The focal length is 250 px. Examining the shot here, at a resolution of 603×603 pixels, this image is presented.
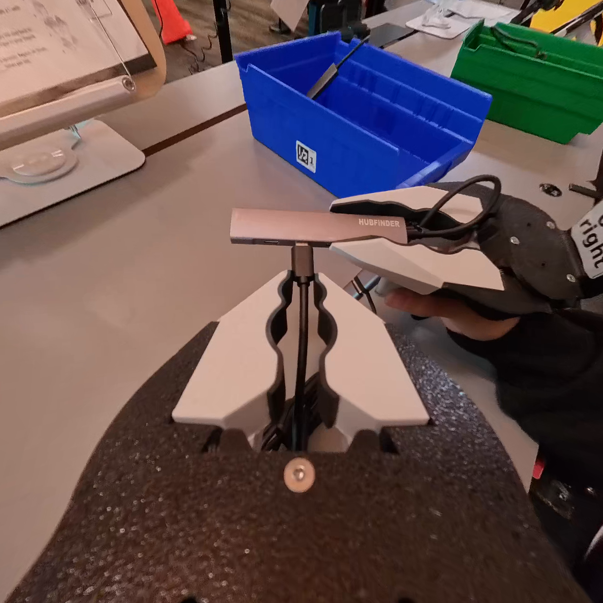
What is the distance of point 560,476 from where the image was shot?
0.806 ft

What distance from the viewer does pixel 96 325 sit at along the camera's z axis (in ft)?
0.804

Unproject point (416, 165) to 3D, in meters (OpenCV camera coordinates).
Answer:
(0.191, -0.227, 0.420)

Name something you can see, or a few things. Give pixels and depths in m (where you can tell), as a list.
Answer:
- paper stand (65,107): 0.244 m
- slim grey hub (293,225): 0.149 m
- black cable (301,342)
- grey table (114,277): 0.274 m
- blue bin (326,143): 0.316 m
- green bin (528,81): 0.467 m

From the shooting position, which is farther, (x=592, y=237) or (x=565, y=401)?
(x=565, y=401)

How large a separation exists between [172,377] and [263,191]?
34.1 cm

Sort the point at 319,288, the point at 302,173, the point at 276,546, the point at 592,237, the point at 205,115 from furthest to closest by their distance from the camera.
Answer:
the point at 205,115 → the point at 302,173 → the point at 592,237 → the point at 319,288 → the point at 276,546

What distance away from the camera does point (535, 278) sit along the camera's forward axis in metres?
0.150

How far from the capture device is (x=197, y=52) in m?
2.375

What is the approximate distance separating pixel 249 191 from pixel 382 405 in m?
0.360

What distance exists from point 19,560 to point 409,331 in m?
0.341

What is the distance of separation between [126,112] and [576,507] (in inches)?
31.17

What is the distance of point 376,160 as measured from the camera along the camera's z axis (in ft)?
0.911

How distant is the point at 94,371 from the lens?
0.224 metres

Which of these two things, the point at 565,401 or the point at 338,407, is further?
the point at 565,401

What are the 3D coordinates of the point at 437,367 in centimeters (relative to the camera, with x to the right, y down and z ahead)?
(4.2, 2.0, 7.8)

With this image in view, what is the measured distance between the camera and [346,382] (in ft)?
0.242

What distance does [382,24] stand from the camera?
0.826 metres
